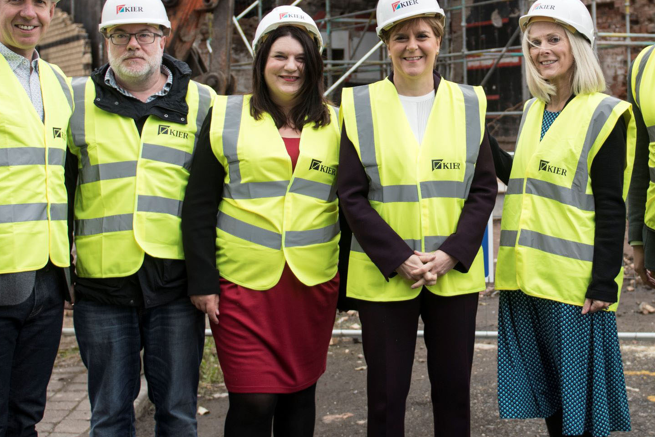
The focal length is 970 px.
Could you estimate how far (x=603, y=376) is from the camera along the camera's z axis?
347 centimetres

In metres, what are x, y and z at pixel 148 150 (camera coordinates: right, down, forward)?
(-0.65, -0.26, 3.69)

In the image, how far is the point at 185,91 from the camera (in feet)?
12.5

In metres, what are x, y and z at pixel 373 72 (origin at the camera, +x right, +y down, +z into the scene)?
(0.76, -2.39, 15.90)

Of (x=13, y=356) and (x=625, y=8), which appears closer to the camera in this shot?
(x=13, y=356)

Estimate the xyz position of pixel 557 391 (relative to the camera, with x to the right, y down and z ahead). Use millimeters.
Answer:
(835, 625, 3549)

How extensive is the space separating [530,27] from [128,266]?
1.70 metres

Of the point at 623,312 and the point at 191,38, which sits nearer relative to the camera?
the point at 623,312

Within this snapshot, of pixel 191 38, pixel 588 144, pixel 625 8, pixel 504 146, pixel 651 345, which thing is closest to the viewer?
pixel 588 144

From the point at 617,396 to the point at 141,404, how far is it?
9.45 feet

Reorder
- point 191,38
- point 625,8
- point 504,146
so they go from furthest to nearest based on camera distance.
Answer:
point 504,146 → point 625,8 → point 191,38

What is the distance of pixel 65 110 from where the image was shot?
145 inches

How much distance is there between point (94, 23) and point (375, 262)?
10977 mm

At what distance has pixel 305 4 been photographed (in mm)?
16151

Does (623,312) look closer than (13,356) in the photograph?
No

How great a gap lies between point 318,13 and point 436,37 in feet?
41.8

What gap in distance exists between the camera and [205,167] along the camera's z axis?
361 cm

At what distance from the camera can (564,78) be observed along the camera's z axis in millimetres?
3547

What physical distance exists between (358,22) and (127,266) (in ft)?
41.5

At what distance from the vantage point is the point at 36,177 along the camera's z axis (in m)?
3.51

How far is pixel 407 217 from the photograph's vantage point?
3498mm

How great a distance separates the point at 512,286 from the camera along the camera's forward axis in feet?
11.8

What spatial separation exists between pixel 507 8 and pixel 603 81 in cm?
1059
